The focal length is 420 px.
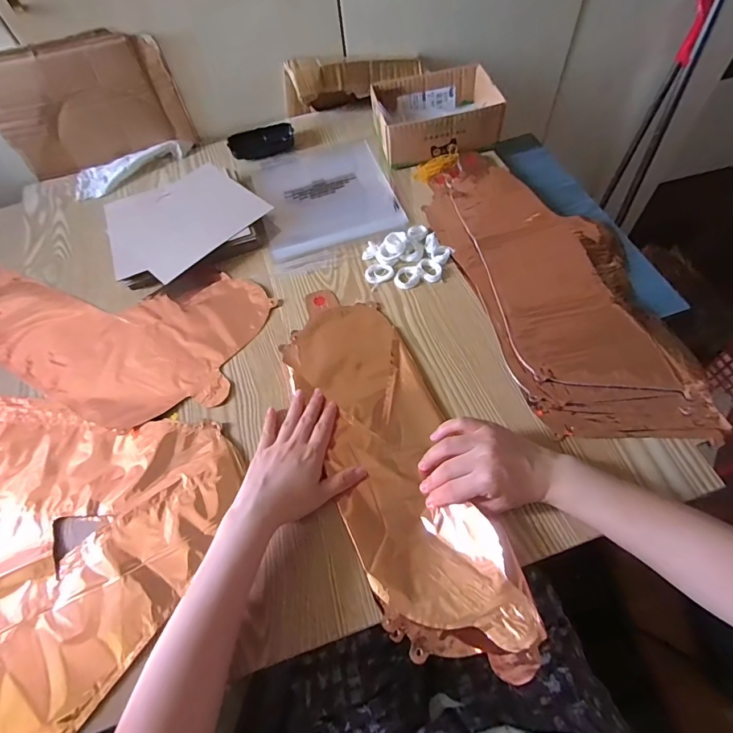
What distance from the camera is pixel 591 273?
0.558m

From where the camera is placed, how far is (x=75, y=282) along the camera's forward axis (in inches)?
24.67

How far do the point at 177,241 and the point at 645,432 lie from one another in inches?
25.02

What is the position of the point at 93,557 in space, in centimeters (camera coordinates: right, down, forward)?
(-27.4, 19.2, 42.5)

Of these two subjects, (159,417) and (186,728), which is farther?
(159,417)

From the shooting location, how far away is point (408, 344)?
0.516 metres

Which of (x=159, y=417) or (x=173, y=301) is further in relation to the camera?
(x=173, y=301)

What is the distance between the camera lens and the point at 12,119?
2.172 ft

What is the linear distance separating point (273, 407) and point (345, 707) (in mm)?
323

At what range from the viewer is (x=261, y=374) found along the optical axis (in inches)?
20.35

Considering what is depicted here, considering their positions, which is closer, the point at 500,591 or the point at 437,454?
the point at 500,591

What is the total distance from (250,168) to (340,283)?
1.031 feet

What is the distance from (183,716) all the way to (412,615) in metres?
0.183

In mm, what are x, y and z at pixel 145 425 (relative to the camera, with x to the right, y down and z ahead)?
(-256, 68, 492)

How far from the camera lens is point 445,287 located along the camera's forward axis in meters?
0.558

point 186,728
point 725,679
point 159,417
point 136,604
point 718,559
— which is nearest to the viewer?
point 186,728

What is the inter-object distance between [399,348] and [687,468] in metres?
0.319

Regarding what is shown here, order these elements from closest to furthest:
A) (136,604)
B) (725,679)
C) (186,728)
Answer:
(186,728) < (136,604) < (725,679)

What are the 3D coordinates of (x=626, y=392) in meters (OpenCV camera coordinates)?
(0.287, 0.029, 0.468)

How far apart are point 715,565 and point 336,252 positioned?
0.529m

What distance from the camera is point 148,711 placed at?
29.0 cm

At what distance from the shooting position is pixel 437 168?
67.4 centimetres

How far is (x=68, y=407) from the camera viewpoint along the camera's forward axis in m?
0.519
